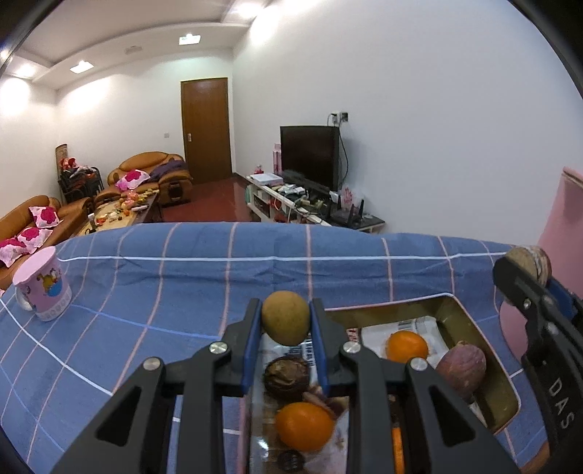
- point (370,226) distance from the longan at (285,317): 50 in
- further back: the longan at (285,317) or point (259,76): point (259,76)
- real distance point (138,251) to point (152,128): 162 in
